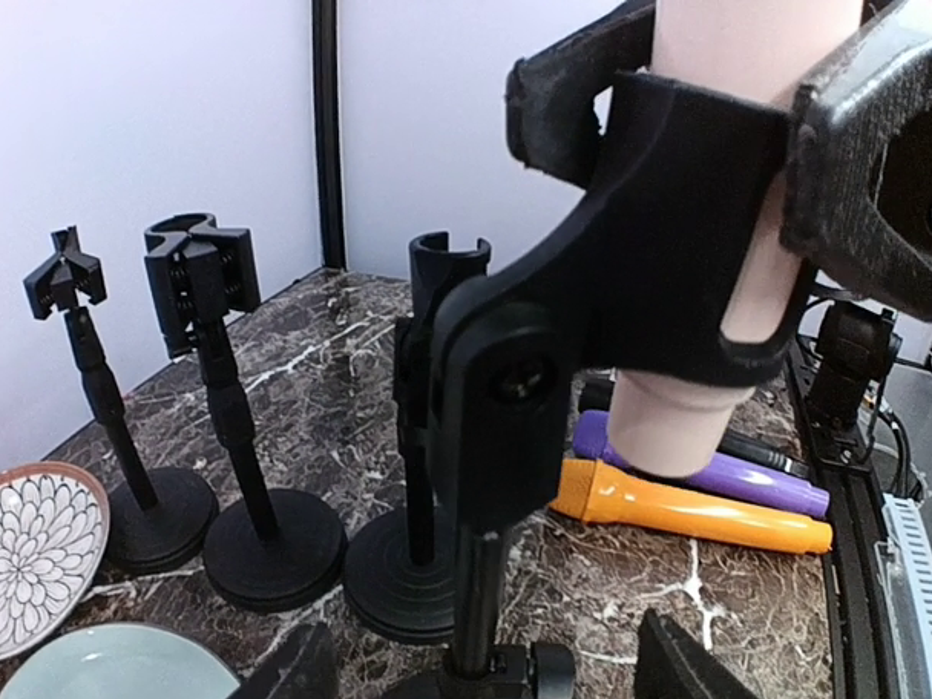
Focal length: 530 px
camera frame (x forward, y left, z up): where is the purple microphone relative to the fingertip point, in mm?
[298, -214, -35]
